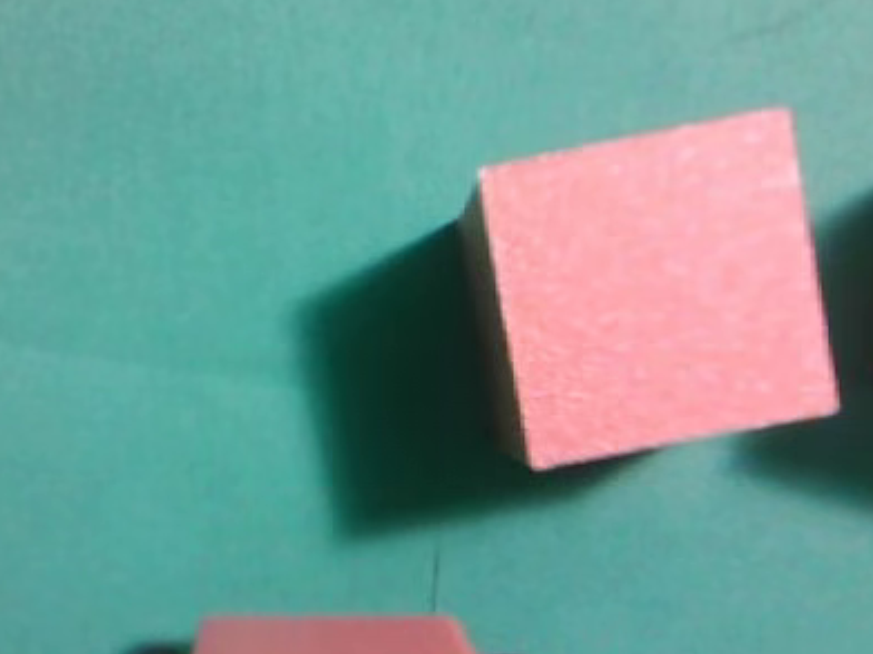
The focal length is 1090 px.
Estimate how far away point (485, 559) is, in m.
0.140
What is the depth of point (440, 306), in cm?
13.9
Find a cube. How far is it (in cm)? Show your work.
Position in the image: (641, 266)
Opposite edges: (620, 141), (676, 440)
Span in pixels = √((676 − 620)² + (440 − 141)²) = 304 px
Physical span ≈ 3.0 cm
Distance = focal length × physical span / span in pixels = 1090 × 3.0 / 304 = 10.8 cm
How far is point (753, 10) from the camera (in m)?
0.135
